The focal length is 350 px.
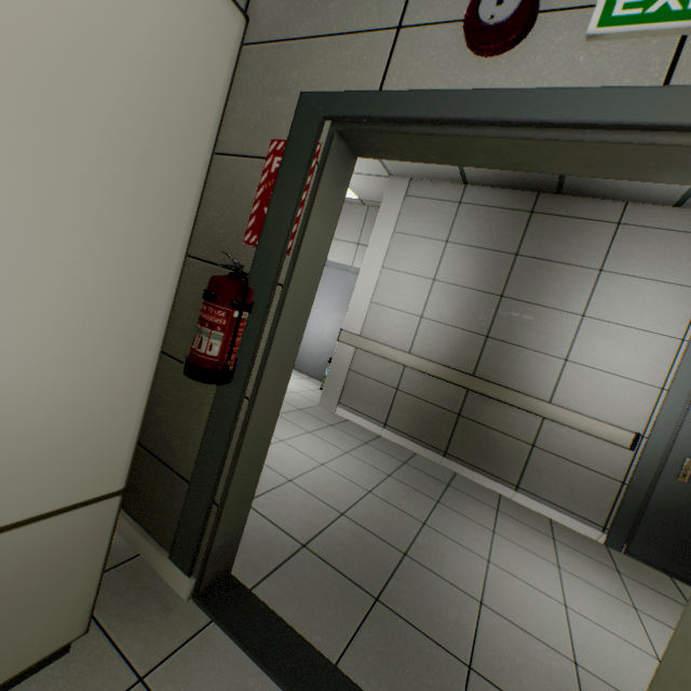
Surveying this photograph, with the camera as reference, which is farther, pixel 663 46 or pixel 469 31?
pixel 469 31

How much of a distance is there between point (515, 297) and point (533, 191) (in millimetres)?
1179

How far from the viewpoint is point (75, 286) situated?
2.73ft

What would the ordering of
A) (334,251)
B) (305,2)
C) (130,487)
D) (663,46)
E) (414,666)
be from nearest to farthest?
1. (663,46)
2. (305,2)
3. (414,666)
4. (130,487)
5. (334,251)

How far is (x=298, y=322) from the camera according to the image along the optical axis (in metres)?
1.51

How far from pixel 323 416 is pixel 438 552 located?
93.4 inches

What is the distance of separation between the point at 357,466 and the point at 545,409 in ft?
6.83

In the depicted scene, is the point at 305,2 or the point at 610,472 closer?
the point at 305,2

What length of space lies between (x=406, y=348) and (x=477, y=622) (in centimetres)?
293

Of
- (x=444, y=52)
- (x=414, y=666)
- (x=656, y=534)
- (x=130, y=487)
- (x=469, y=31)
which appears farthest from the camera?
(x=656, y=534)

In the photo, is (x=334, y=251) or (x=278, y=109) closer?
(x=278, y=109)

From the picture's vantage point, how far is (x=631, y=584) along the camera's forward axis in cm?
282

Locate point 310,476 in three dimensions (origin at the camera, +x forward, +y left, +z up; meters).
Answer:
(2.91, 0.30, -1.10)

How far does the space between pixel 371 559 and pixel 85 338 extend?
2.03m

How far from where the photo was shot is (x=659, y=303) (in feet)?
10.9

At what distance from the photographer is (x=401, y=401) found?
4434 millimetres

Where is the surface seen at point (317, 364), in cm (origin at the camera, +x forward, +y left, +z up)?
(648, 52, -35)

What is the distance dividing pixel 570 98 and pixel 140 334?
138 centimetres

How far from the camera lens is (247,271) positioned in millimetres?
1478

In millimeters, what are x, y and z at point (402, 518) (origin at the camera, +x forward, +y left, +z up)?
(2715, -445, -1362)

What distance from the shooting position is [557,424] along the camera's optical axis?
365cm

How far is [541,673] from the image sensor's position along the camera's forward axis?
1.73 metres

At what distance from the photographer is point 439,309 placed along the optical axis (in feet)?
14.0
